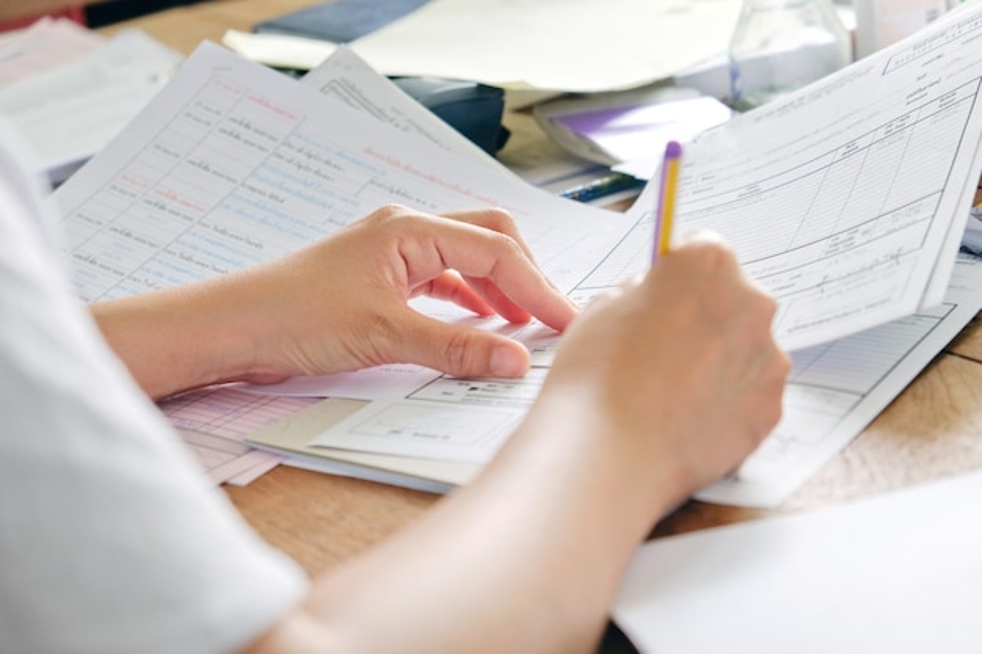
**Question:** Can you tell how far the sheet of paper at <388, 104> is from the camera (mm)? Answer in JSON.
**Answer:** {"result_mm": 980}

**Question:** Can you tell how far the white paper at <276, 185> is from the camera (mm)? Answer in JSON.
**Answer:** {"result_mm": 934}

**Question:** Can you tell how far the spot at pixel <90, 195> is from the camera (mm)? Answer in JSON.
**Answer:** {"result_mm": 942}

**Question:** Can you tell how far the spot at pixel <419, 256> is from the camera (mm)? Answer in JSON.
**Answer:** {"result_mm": 799}

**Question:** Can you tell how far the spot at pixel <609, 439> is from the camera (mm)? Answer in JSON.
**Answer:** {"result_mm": 645}

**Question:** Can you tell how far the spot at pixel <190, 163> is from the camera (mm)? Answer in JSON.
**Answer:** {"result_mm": 943}

